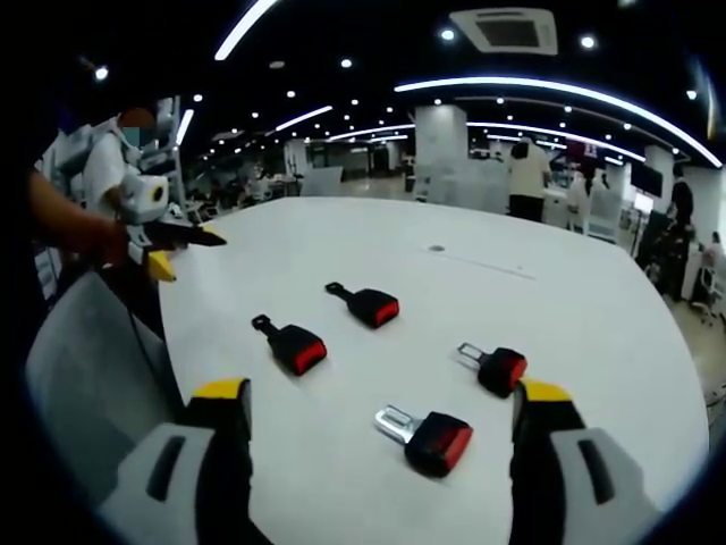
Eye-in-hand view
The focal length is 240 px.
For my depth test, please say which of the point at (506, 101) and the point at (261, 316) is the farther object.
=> The point at (506, 101) is farther.
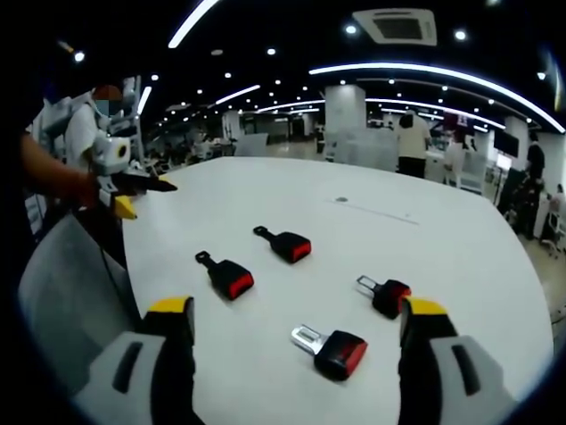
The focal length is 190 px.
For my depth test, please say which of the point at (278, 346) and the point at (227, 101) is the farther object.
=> The point at (227, 101) is farther.
